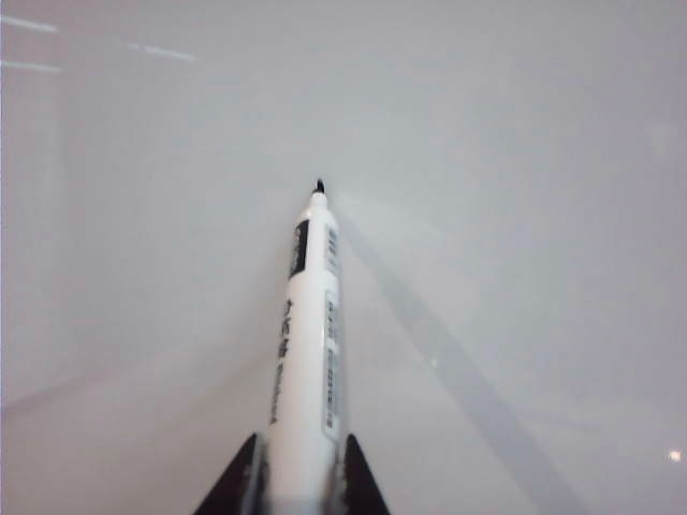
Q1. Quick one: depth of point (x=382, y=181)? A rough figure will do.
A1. 18 cm

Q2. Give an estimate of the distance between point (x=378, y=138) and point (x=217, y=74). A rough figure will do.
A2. 7 cm

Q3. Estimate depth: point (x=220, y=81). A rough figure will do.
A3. 20 cm

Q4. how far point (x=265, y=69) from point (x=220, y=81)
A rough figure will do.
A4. 2 cm

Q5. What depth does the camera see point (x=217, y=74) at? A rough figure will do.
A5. 20 cm

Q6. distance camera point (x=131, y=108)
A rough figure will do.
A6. 20 cm

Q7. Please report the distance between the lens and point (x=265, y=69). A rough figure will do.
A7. 19 cm

